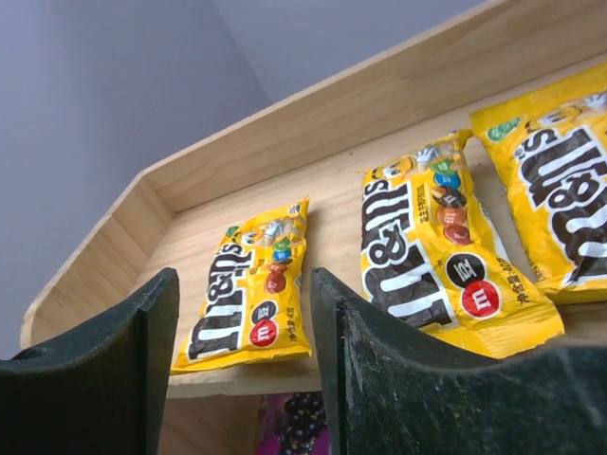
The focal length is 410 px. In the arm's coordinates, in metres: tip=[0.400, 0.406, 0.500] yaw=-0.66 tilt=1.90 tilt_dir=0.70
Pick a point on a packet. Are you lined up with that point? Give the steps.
Packet: pixel (437, 277)
Spot straight below the gripper: (297, 347)
Offset right in the image ≈ 0.059 m
Offset up in the image ≈ -0.006 m (as if seen from straight overhead; perspective puts the point's pixel above the landing spot)
Image right, in the arm's axes = (cos(yaw), sin(yaw)) = (cos(-0.66), sin(-0.66)) = (0.790, -0.613)
Image up, in the arm's axes = (-sin(yaw), cos(yaw)) = (0.613, 0.790)
Move = offset right × image right + offset up × image up = 0.059 × (0.790, -0.613) + (-0.006) × (0.613, 0.790) = (0.043, -0.041) m
Goal = tip + move = (0.400, 0.406) + (0.043, -0.041) = (0.443, 0.365) m
Length of the move = √(0.043² + (-0.041)²) = 0.059 m
Lined up (within 0.02 m)? 0.059 ≥ 0.02, so no
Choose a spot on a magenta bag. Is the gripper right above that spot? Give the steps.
Magenta bag: pixel (292, 411)
Spot straight below the gripper: (297, 347)
Offset right in the image ≈ -0.073 m
Offset up in the image ≈ 0.097 m (as if seen from straight overhead; perspective puts the point's pixel below the landing spot)
Image right, in the arm's axes = (cos(yaw), sin(yaw)) = (cos(-0.66), sin(-0.66)) = (0.790, -0.613)
Image up, in the arm's axes = (-sin(yaw), cos(yaw)) = (0.613, 0.790)
Move = offset right × image right + offset up × image up = -0.073 × (0.790, -0.613) + 0.097 × (0.613, 0.790) = (0.002, 0.121) m
Goal = tip + move = (0.400, 0.406) + (0.002, 0.121) = (0.402, 0.527) m
Length of the move = √(0.002² + 0.121²) = 0.121 m
Lined up (within 0.02 m)? 0.121 ≥ 0.02, so no
